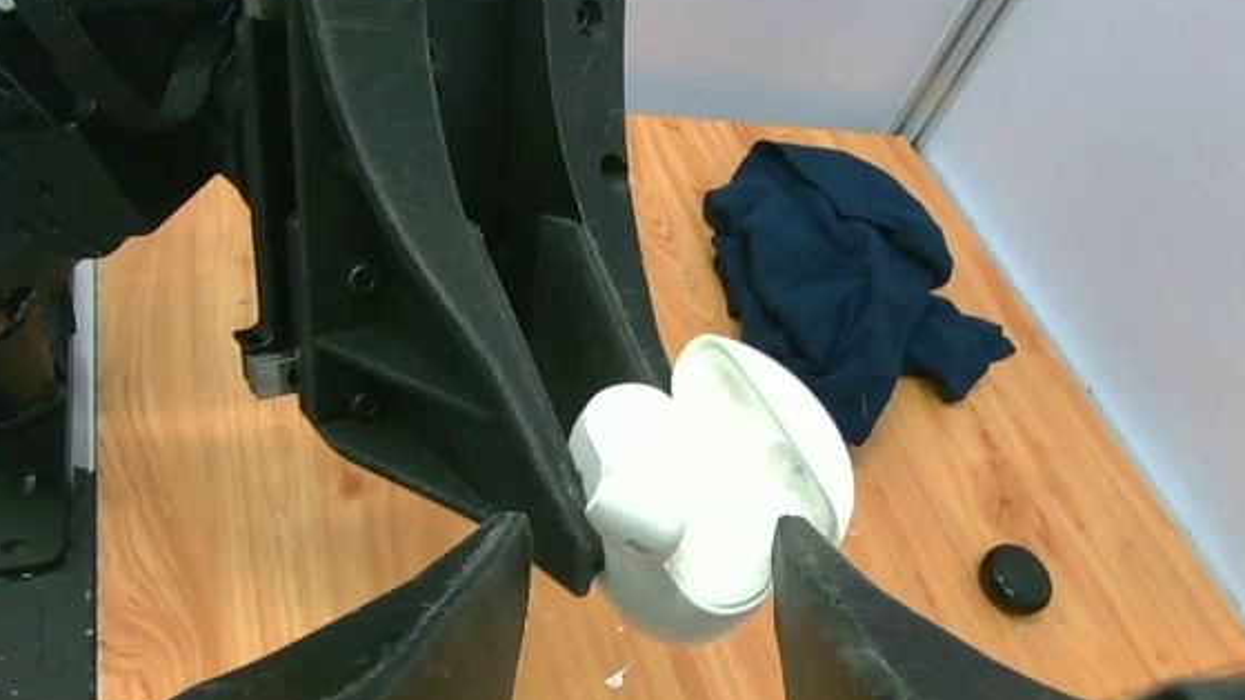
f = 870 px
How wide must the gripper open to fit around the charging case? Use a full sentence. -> The width of the charging case is 2 inches.
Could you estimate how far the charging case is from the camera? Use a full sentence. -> The z-distance from the camera to the charging case is 6 inches.
